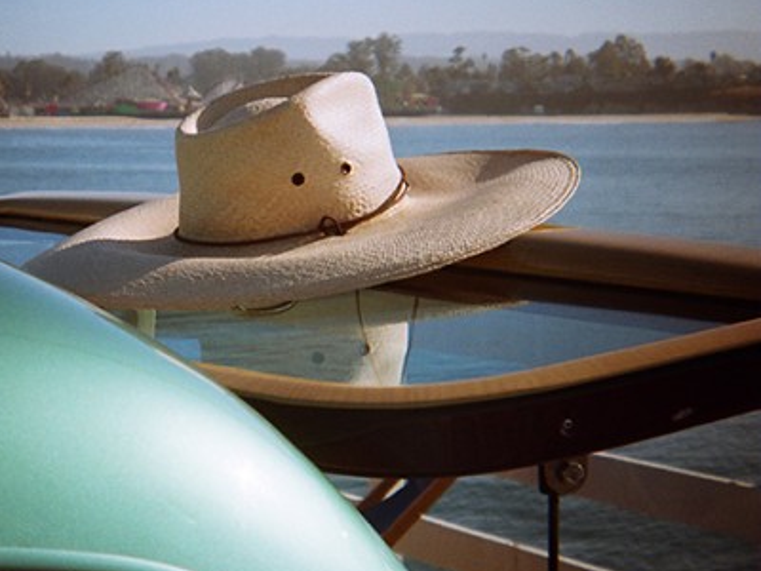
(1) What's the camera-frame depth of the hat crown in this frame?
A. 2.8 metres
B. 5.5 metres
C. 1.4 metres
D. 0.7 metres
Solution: C
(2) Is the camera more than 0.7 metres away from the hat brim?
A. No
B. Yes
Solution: B
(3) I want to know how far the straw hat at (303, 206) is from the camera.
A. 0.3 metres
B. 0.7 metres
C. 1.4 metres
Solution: C
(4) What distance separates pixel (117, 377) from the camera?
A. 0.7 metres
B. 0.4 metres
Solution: A
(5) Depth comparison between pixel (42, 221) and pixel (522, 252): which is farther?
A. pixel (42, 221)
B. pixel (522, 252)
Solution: A
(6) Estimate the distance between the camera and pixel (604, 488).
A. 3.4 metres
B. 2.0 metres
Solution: B
